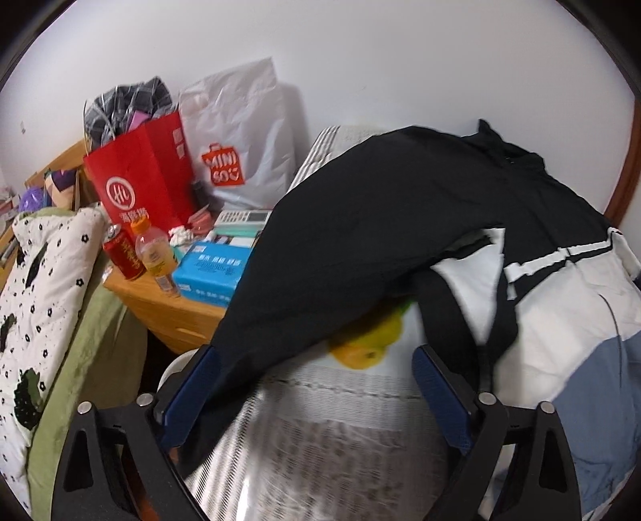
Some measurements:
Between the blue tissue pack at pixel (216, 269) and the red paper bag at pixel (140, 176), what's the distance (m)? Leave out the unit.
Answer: 0.269
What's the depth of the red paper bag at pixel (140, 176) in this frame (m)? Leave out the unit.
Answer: 0.363
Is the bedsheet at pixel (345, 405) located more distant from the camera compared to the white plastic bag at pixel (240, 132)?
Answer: no
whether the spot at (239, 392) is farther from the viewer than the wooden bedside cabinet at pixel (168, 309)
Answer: no
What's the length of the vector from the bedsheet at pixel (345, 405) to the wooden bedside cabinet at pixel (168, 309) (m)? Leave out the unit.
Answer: 0.404
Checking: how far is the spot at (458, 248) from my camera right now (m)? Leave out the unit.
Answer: 0.202
